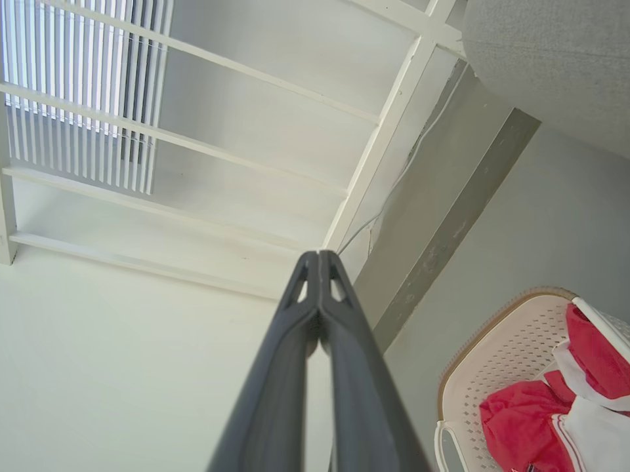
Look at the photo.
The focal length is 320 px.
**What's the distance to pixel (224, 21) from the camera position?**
Approximately 832 mm.

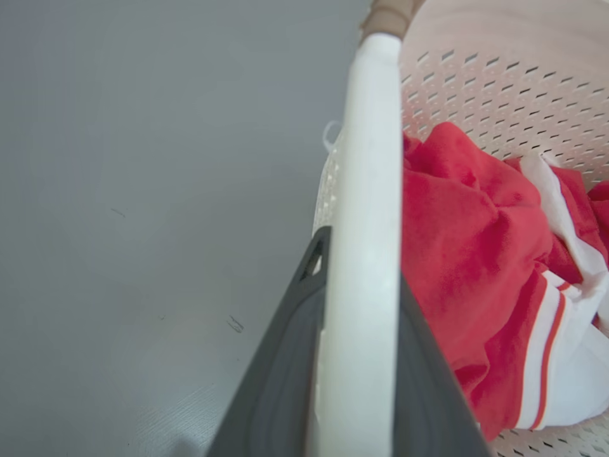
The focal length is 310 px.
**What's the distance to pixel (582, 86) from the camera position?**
Approximately 160 mm.

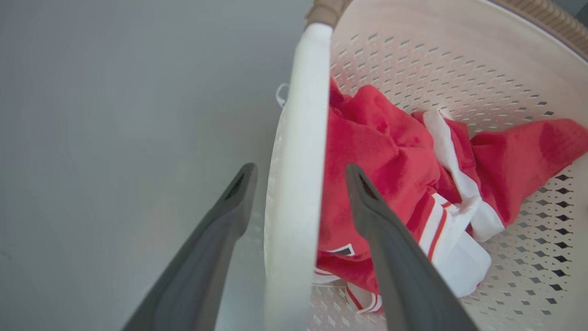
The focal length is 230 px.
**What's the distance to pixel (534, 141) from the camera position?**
Approximately 181 mm.

